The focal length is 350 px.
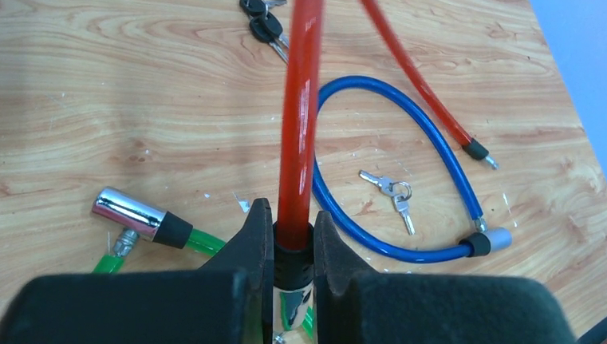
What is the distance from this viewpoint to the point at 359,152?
0.330 meters

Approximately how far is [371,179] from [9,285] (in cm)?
26.9

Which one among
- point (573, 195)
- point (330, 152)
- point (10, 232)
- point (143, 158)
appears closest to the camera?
point (10, 232)

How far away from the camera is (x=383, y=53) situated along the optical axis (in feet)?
1.283

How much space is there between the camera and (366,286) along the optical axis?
0.034 metres

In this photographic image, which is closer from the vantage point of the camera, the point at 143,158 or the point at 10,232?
the point at 10,232

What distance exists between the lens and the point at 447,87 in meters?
0.430

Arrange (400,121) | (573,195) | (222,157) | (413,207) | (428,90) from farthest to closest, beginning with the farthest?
(573,195) → (428,90) → (400,121) → (413,207) → (222,157)

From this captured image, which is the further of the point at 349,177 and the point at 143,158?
the point at 349,177

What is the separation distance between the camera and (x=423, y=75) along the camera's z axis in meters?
0.414

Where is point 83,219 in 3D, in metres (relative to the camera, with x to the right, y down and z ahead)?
(-0.136, 0.029, 0.210)

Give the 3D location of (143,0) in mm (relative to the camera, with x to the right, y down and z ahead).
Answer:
(-127, -136, 271)

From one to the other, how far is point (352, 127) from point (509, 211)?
23.4cm

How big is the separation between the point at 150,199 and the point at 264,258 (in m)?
0.168

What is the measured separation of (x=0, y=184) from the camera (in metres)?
0.195

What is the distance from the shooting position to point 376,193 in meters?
0.325

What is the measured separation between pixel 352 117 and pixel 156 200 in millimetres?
195

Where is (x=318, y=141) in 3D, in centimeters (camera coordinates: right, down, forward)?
(1.4, -2.7, 31.1)

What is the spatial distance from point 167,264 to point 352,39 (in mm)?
290

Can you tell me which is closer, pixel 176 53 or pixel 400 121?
pixel 176 53

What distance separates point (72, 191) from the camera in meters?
0.211

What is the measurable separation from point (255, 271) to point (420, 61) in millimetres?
404

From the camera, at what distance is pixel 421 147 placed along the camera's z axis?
37.4 cm
